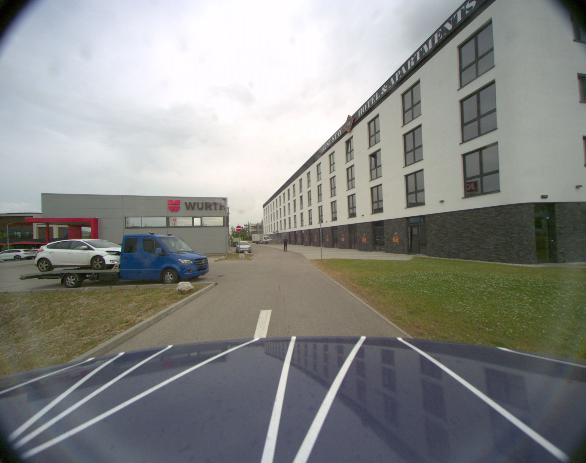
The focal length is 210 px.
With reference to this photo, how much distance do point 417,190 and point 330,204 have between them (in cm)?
1325

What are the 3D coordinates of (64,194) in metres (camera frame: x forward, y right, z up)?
(19.78, -22.06, 3.76)

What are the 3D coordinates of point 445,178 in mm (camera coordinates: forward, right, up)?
(12876, 9442, 3424)

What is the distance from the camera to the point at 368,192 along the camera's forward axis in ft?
65.6

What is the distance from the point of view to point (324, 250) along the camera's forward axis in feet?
79.5

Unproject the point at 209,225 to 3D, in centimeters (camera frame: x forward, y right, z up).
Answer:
(2359, -976, 95)

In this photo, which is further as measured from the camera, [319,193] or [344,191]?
[319,193]

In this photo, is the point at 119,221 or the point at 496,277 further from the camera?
the point at 119,221

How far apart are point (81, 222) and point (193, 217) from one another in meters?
9.63

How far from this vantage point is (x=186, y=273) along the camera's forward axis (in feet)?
28.3

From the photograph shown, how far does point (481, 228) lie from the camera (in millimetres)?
11091

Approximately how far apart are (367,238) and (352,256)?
4739 mm

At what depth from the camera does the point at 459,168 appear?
12030mm

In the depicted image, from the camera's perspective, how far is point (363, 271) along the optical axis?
9.77m

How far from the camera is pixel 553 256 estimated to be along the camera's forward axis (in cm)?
981

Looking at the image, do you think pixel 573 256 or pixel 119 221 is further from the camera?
pixel 119 221

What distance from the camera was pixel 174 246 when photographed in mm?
10324

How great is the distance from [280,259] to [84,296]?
1172 centimetres

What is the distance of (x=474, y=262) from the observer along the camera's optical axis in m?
11.4

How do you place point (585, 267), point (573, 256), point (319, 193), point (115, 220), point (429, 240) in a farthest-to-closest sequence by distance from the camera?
point (319, 193) > point (115, 220) > point (429, 240) > point (573, 256) > point (585, 267)

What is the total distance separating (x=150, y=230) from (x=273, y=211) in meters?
42.9

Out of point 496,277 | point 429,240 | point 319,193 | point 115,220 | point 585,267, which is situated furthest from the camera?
point 319,193

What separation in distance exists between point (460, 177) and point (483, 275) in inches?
275
